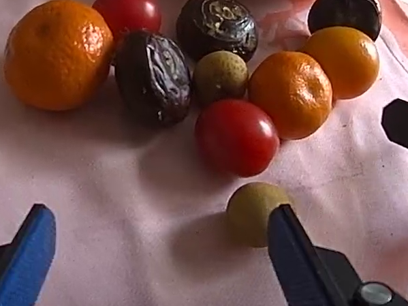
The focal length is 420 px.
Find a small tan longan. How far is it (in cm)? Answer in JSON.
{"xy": [255, 213], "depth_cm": 13.7}
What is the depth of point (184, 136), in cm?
17.1
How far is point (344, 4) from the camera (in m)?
0.196
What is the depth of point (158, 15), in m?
0.187
